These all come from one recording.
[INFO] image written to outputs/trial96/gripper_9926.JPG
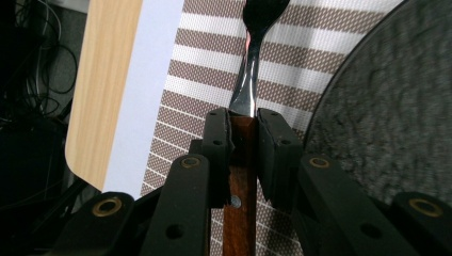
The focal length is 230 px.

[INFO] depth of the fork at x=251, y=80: 10.2 cm
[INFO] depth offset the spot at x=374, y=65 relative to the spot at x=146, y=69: -8.0 cm
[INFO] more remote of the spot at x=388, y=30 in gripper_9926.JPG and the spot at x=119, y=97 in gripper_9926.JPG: the spot at x=119, y=97 in gripper_9926.JPG
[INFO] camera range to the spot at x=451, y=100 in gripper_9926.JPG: 9.3 cm
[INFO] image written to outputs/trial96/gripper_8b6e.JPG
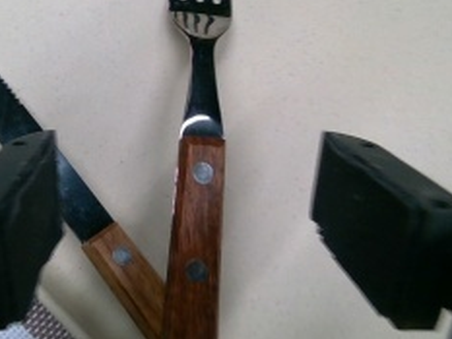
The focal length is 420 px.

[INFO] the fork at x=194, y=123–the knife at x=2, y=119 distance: 6.5 cm
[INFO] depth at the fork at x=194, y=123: 13.0 cm
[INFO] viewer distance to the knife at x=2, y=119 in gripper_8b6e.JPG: 13.1 cm
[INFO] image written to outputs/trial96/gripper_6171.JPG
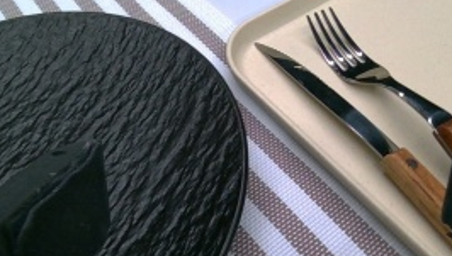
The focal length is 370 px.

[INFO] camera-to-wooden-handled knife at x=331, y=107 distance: 18.9 cm
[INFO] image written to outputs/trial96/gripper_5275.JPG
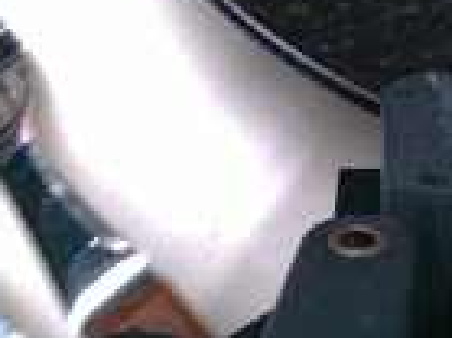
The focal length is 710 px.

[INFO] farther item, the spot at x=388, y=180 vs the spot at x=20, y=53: the spot at x=20, y=53
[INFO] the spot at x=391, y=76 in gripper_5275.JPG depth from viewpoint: 10.4 cm
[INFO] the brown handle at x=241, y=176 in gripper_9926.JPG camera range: 9.9 cm
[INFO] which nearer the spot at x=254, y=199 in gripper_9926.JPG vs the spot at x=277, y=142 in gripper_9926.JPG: the spot at x=277, y=142 in gripper_9926.JPG
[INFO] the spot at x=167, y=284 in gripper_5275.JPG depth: 12.4 cm
